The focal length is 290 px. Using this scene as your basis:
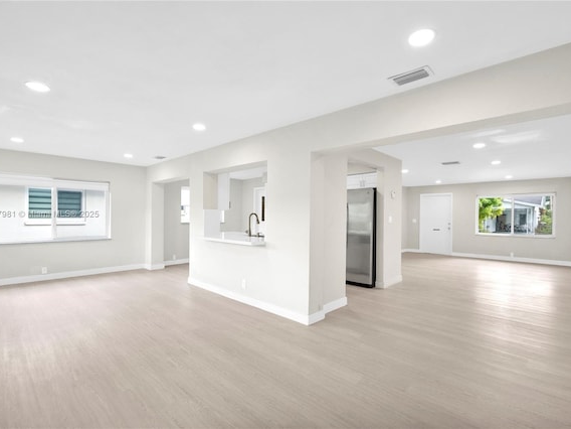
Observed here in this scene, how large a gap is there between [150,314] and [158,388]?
1876 millimetres

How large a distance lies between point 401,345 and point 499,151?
13.8 feet

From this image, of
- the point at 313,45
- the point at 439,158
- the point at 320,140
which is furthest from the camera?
the point at 439,158

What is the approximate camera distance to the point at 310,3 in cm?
166

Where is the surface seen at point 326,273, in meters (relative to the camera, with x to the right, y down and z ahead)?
(0.58, 0.83, 4.01)

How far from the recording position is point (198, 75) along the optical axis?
2542mm

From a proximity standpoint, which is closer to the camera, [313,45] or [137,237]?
[313,45]

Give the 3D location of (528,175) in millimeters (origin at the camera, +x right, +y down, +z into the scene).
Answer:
(6803, -1078, 7867)

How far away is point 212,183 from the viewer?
17.9 feet

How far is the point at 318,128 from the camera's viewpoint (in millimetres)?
3502

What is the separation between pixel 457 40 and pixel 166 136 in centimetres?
396

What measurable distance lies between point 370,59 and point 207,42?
1.24m

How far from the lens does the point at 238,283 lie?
4.61m

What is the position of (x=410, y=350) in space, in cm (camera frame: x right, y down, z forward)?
(128, 139, 290)

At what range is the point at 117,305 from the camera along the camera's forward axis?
4353 millimetres

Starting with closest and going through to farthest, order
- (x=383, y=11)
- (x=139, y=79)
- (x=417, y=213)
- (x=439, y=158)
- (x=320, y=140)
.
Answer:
(x=383, y=11) < (x=139, y=79) < (x=320, y=140) < (x=439, y=158) < (x=417, y=213)

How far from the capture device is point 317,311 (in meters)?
3.70

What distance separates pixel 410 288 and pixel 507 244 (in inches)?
228

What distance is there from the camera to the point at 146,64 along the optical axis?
2376 millimetres

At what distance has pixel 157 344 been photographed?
3.06 metres

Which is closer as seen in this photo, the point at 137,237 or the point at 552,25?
the point at 552,25

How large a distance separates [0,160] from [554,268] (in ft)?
42.4

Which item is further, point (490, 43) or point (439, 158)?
point (439, 158)
